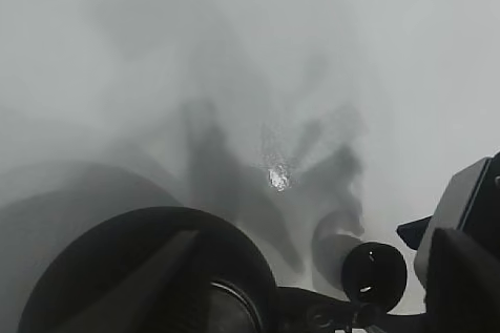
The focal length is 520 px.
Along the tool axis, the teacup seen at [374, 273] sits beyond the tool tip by 0.219 metres.
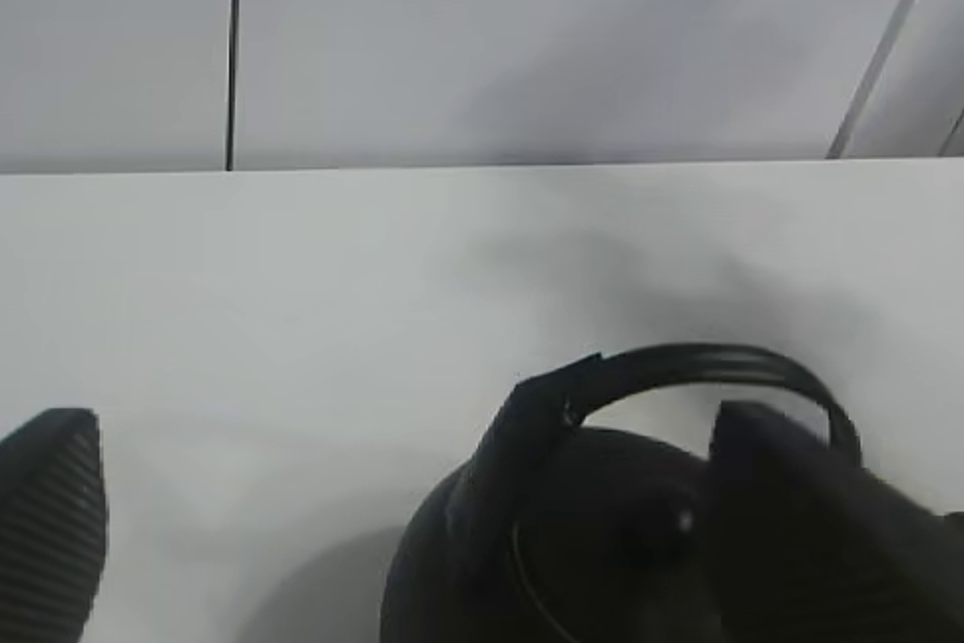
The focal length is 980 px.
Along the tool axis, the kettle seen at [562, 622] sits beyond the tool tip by 0.087 metres.
